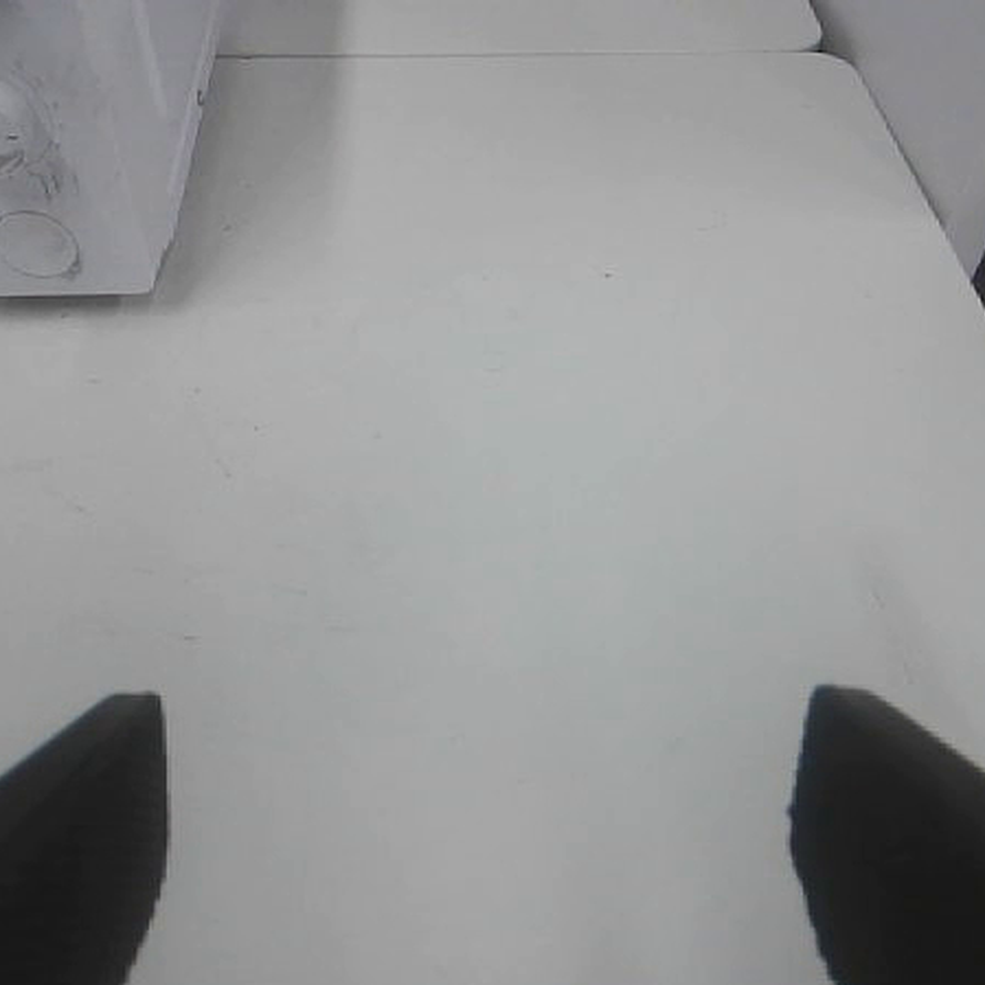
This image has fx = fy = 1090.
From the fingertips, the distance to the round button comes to 43.7 centimeters.
